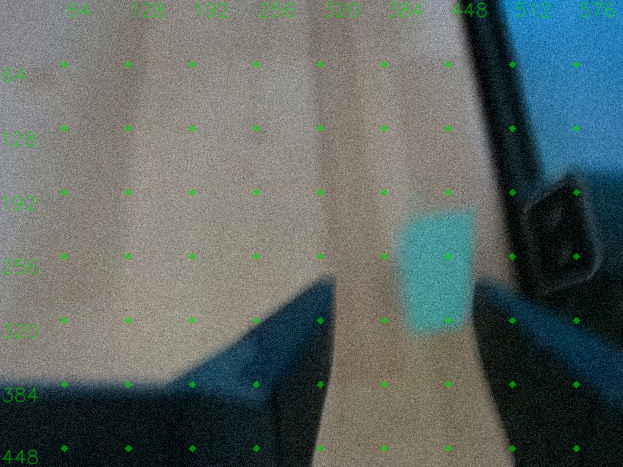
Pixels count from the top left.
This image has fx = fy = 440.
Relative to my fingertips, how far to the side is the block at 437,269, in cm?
Looks like 3.3 cm to the right.
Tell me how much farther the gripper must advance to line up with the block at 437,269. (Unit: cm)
Something like 12.4 cm.
